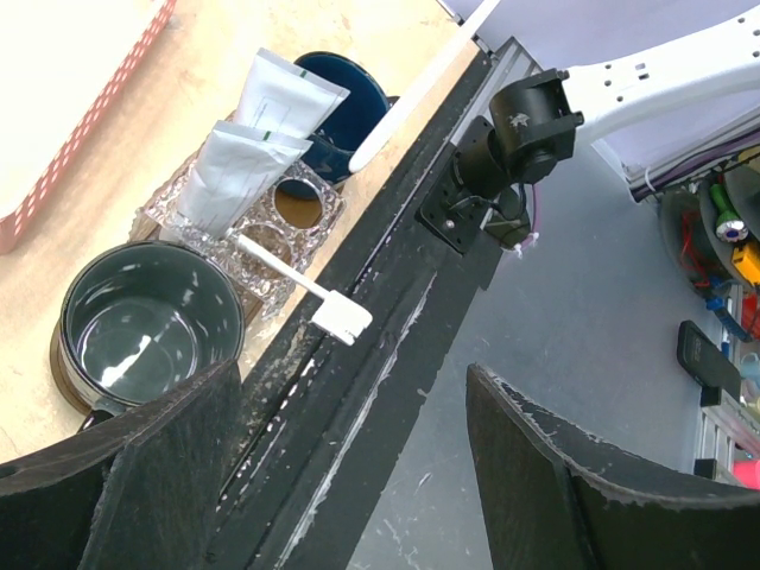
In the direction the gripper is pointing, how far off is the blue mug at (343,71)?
12.5 inches

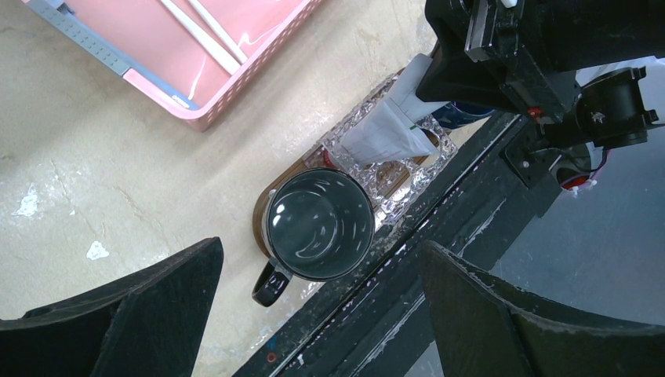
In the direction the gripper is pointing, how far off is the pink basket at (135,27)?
10.8 inches

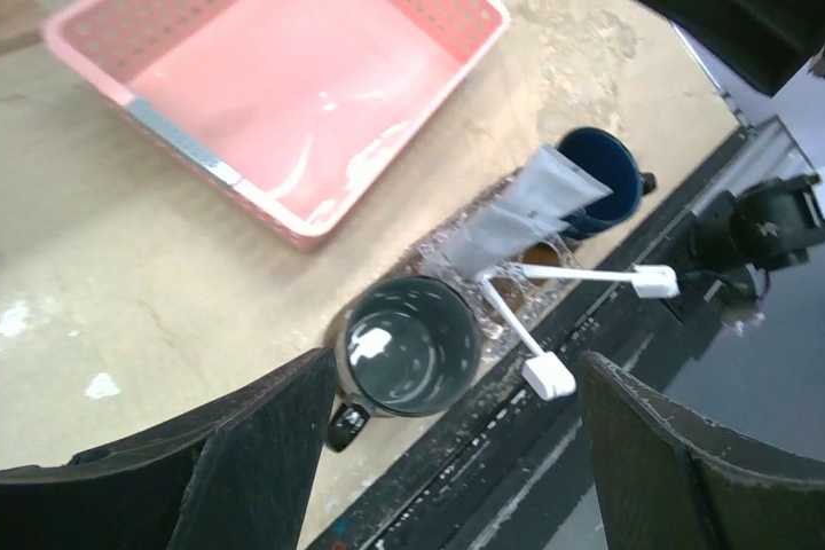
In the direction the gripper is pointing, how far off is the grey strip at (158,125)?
7.9 inches

